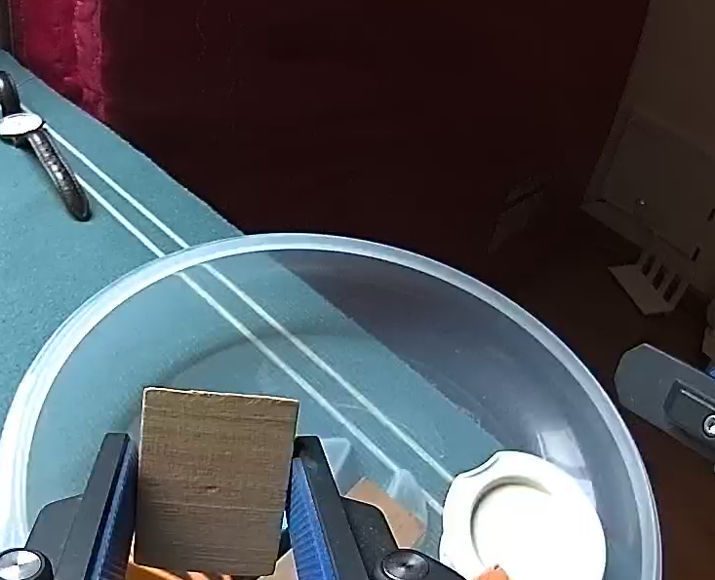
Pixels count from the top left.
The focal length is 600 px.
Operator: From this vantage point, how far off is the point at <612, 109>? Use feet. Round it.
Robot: 5 feet
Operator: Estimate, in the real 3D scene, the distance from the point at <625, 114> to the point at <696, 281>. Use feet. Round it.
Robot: 2 feet
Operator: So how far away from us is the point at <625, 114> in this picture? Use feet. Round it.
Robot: 5 feet
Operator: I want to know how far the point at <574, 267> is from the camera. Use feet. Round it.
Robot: 5 feet
